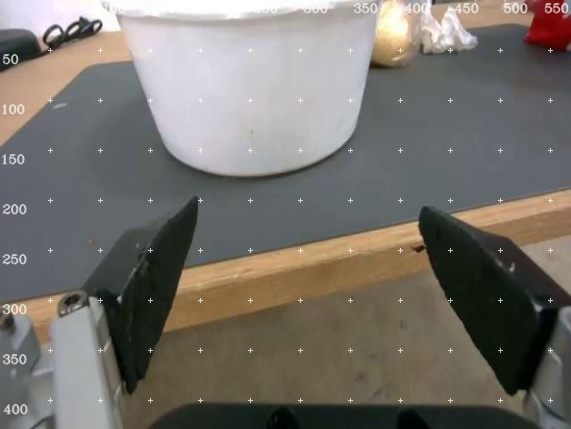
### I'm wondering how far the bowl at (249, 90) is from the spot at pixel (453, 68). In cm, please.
33.1 cm

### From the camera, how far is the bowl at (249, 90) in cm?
17.3 cm

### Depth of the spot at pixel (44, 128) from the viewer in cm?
28.9 cm

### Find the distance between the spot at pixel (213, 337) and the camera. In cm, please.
102.3 cm

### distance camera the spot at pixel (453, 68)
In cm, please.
37.9 cm

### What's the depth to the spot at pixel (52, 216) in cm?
19.6 cm

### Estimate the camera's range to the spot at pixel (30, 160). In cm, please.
24.7 cm

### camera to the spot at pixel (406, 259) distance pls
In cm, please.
18.0 cm

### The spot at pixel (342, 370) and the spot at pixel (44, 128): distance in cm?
86.9 cm

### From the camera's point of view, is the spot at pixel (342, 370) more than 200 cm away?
nope

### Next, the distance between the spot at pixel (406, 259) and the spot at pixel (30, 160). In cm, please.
30.9 cm

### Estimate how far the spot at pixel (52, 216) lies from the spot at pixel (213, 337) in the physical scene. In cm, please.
89.2 cm

